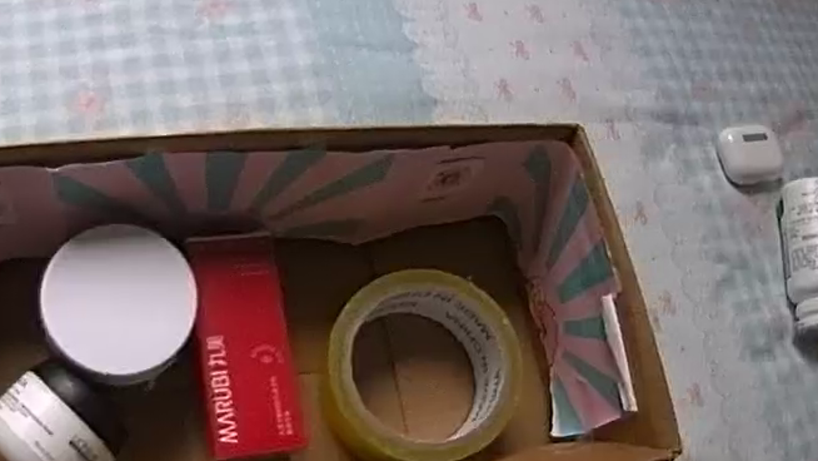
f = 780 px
Question: Starting at the middle of the photo, does the path to the white lid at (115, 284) head towards or away from the right border?
a. away from b. towards
Answer: a

Question: With the origin at the white lid and x increasing to the left in the image, is the tape's x coordinate negative or positive?
a. positive b. negative
Answer: b

